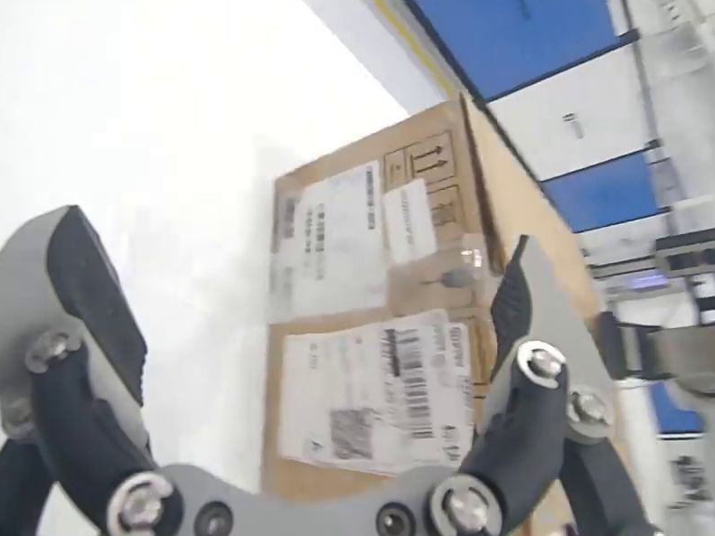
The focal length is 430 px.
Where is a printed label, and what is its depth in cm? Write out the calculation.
Position in the image: (405, 208)
Edges: (401, 186), (416, 259)
Apparent size = √((416 − 401)² + (259 − 186)²) = 75 px
Physical size ≈ 4.6 cm
Distance from the camera = focal length × physical size / apparent size = 430 × 4.6 / 75 = 26.4 cm
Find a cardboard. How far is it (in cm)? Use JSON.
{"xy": [481, 198], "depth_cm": 23.8}
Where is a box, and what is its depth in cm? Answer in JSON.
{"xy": [441, 164], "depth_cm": 25.2}
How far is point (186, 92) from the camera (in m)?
0.314
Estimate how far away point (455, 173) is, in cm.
24.4
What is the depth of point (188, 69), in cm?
32.2
